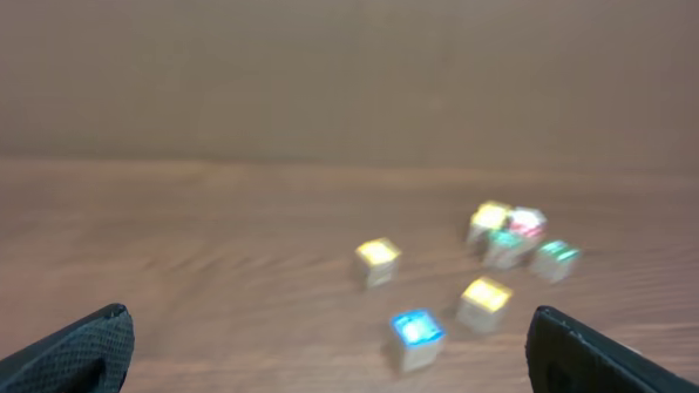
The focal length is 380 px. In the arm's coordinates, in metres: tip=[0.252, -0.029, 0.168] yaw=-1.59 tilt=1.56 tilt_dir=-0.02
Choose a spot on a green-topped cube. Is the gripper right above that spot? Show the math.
Green-topped cube: at (556, 256)
Spot straight below the gripper: below the image
Gap right in the image ≈ 0.266 m
Gap up in the image ≈ 0.264 m
Image right, in the arm's axes = (cos(yaw), sin(yaw)) = (cos(-1.59), sin(-1.59)) = (-0.019, -1.000)
Image up, in the arm's axes = (-sin(yaw), cos(yaw)) = (1.000, -0.019)
Move = gap right × image right + gap up × image up = 0.266 × (-0.019, -1.000) + 0.264 × (1.000, -0.019) = (0.259, -0.271) m
Target = tip + move = (0.252, -0.029) + (0.259, -0.271) = (0.511, -0.300) m
Distance to move = √(0.259² + (-0.271)²) = 0.375 m
Lined up (within 0.02 m)? 0.375 ≥ 0.02, so no
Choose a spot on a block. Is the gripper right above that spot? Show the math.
Block: at (419, 334)
Spot straight below the gripper: below the image
Gap right in the image ≈ 0.089 m
Gap up in the image ≈ 0.143 m
Image right, in the arm's axes = (cos(yaw), sin(yaw)) = (cos(-1.59), sin(-1.59)) = (-0.019, -1.000)
Image up, in the arm's axes = (-sin(yaw), cos(yaw)) = (1.000, -0.019)
Move = gap right × image right + gap up × image up = 0.089 × (-0.019, -1.000) + 0.143 × (1.000, -0.019) = (0.141, -0.092) m
Target = tip + move = (0.252, -0.029) + (0.141, -0.092) = (0.393, -0.121) m
Distance to move = √(0.141² + (-0.092)²) = 0.168 m
Lined up (within 0.02 m)? 0.168 ≥ 0.02, so no
